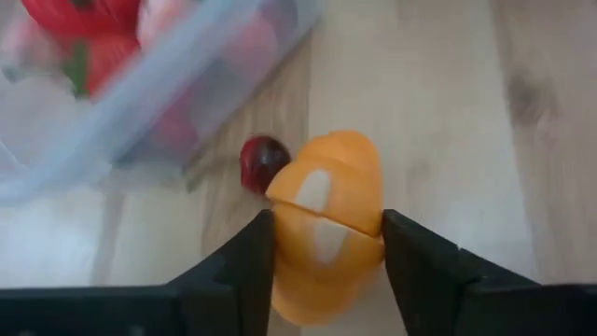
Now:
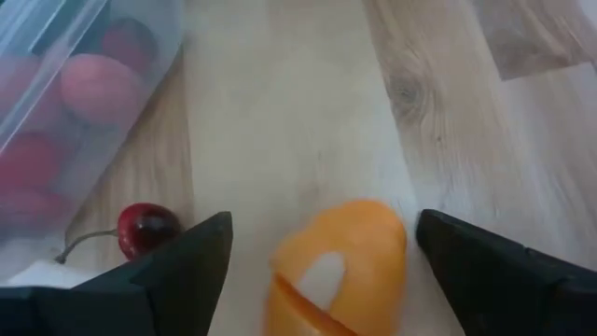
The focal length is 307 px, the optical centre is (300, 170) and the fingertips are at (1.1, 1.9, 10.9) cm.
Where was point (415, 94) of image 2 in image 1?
[533, 98]
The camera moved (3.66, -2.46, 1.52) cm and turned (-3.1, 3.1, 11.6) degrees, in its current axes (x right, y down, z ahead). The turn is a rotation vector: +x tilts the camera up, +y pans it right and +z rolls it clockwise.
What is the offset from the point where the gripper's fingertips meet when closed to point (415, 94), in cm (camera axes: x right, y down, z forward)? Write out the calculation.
Same point in image 1: (533, 98)
Lens distortion: small
Without the rotation = (533, 98) rotated by (3.1, -3.1, -11.6) degrees = (492, 40)
Parallax in x = 492 − 415 = 77 px
Pixels from centre = 492 − 300 = 192 px
Depth = (focal length × move right − pixels from centre × move ahead) ÷ parallax = (307 × 3.66 − 192 × 1.52) ÷ 77 = (1123.62 − 291.84) ÷ 77 = 831.78 ÷ 77 = 10.8 cm
Right of the camera = (x − centre x) × depth ÷ focal length = (415 − 300) × 10.8 ÷ 307 = 4.0 cm
Down from the camera = (y − centre y) × depth ÷ focal length = (94 − 170) × 10.8 ÷ 307 = -2.7 cm
From the fingertips = (right, down, depth) − fingertips = (4.0, -2.7, 10.8) − (1.1, 1.9, 10.9) = (2.9, -4.6, -0.1) cm
If I closed now, would that point be between the fingertips? no
